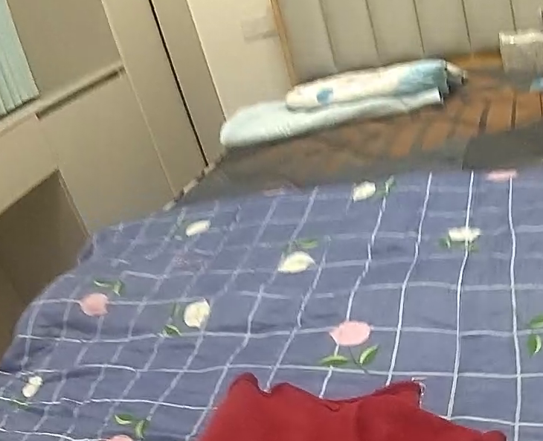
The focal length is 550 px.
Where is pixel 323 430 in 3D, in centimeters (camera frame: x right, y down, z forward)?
(4.3, 18.1, 45.7)

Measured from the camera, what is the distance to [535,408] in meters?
0.44

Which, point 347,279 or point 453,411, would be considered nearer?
point 453,411

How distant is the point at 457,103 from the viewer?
137.7 cm

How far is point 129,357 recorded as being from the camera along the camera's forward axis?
0.75 m

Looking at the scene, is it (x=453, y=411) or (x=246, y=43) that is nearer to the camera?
(x=453, y=411)

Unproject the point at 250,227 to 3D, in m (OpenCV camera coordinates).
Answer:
(-0.036, 0.011, 0.944)

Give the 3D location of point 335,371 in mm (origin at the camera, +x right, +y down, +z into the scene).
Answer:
(68, 164, 589)

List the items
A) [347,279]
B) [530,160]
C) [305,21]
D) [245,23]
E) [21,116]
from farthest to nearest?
[245,23] → [305,21] → [21,116] → [530,160] → [347,279]

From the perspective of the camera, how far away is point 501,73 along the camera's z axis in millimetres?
1543

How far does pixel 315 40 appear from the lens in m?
1.88

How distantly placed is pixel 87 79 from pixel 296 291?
4.379ft

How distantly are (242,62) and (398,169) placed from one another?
1.39 meters

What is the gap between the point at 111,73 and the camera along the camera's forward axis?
185.1 centimetres

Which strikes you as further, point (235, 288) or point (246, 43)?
point (246, 43)

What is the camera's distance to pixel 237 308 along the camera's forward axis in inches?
29.47

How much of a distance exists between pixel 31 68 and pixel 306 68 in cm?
107.7

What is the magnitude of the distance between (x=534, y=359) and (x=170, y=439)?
0.40m

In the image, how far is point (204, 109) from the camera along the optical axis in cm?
232.3

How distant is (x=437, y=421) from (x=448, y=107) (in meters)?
1.11

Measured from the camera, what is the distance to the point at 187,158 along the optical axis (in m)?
2.18

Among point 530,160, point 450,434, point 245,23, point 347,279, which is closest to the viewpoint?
point 450,434

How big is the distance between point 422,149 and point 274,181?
0.33 metres
